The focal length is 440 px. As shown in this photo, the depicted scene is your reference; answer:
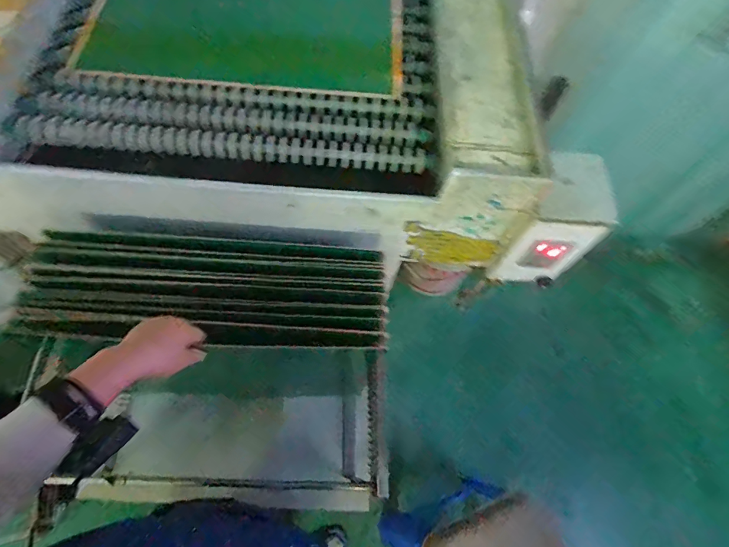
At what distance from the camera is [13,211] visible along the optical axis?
786 mm

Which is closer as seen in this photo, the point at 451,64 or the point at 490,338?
the point at 451,64

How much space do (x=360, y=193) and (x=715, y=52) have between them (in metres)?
1.120

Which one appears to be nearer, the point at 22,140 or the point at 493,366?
the point at 22,140

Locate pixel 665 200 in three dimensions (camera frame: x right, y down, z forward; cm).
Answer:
(108.1, -26.3, 163.0)

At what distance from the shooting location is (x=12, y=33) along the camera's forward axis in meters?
0.683

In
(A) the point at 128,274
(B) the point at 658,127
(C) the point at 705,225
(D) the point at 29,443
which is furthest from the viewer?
(C) the point at 705,225

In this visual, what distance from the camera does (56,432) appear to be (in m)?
0.448

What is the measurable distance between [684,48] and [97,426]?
1.549m

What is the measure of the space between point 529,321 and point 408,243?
1.109 meters

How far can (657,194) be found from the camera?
1608 mm

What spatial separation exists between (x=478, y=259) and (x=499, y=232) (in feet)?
0.269

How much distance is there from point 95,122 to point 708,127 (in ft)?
5.345

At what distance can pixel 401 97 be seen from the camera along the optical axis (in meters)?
0.749

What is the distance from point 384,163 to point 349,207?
9.0 centimetres

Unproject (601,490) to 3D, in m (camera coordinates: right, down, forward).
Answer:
(0.562, 0.516, 1.067)

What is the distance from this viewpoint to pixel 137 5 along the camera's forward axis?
88.4cm

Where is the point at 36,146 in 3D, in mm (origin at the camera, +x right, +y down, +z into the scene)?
(-542, -209, 690)

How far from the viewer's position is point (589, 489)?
108.0 cm

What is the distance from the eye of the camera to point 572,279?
1838 millimetres

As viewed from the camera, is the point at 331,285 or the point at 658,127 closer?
the point at 331,285

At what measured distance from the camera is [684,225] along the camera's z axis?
1792 mm

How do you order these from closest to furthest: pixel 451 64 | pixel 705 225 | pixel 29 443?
pixel 29 443 < pixel 451 64 < pixel 705 225
